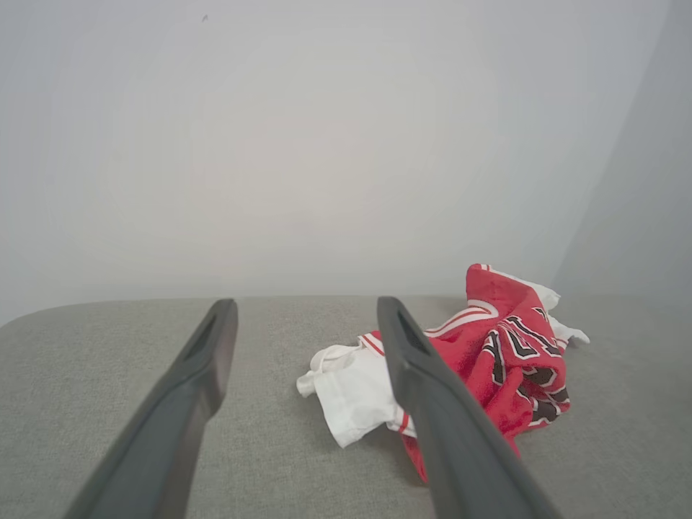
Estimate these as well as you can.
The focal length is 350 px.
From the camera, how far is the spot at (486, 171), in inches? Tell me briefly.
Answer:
The camera is separated from the spot at (486, 171) by 26.4 inches.
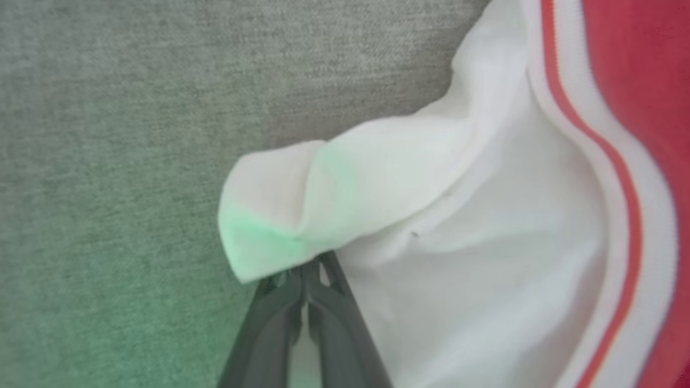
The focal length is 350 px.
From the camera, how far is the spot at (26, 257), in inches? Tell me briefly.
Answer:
The camera is separated from the spot at (26, 257) by 3.2 inches.
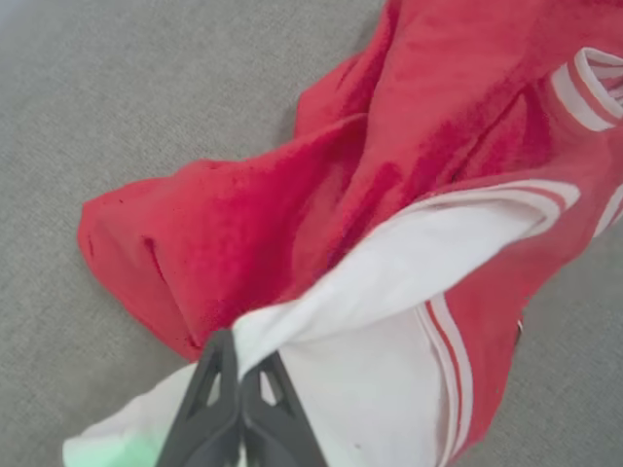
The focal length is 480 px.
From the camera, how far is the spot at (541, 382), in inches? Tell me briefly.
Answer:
The camera is separated from the spot at (541, 382) by 9.3 inches.
